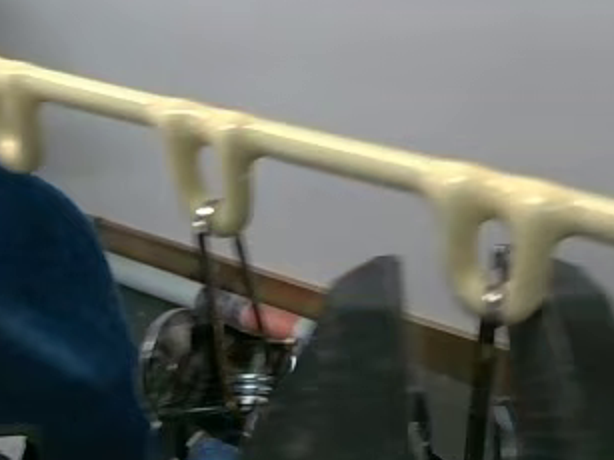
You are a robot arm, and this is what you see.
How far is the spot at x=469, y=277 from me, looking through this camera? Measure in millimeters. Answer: 88
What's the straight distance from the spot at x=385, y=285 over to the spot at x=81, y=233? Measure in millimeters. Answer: 176
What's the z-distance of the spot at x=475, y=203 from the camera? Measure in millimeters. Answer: 87
